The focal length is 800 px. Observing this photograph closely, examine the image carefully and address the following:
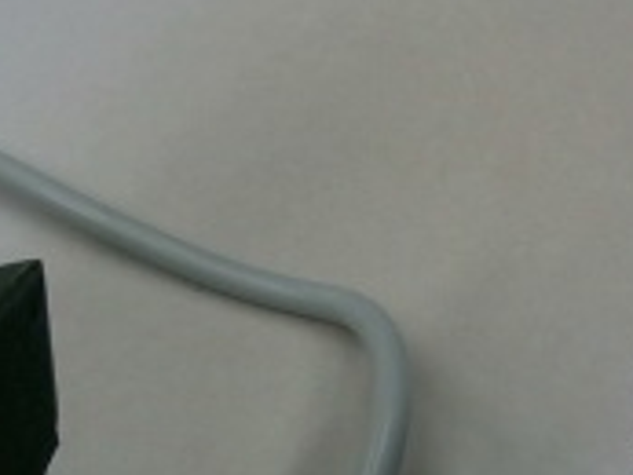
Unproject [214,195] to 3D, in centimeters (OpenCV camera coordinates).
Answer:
(-2.5, -1.0, 18.9)

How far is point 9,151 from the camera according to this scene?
0.200 m

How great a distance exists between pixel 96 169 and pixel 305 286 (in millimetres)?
63

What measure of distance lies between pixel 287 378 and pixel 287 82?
8.0cm

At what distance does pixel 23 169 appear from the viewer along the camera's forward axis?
0.630ft

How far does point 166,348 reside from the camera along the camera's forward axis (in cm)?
17.0

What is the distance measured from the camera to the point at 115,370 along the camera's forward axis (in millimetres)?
168

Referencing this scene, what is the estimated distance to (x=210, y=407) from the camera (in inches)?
6.42

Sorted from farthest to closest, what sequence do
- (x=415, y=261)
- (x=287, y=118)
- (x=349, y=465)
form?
1. (x=287, y=118)
2. (x=415, y=261)
3. (x=349, y=465)

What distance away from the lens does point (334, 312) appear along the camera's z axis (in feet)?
0.554

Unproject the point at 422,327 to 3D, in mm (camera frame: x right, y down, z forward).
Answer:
(22, 19, 169)

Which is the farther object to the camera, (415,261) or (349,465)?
(415,261)

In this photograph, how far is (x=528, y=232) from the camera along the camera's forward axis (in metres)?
0.179

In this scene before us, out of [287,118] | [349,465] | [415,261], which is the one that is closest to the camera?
[349,465]

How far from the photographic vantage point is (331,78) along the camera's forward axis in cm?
20.5

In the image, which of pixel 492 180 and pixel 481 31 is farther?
pixel 481 31

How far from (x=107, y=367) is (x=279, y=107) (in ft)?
0.253

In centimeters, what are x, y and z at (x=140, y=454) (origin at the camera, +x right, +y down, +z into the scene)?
(-3.6, 4.4, 15.9)

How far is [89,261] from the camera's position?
18.2 centimetres

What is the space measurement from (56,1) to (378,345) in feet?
0.457

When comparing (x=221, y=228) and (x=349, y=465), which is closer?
(x=349, y=465)

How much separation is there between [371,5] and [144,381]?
11.7 cm
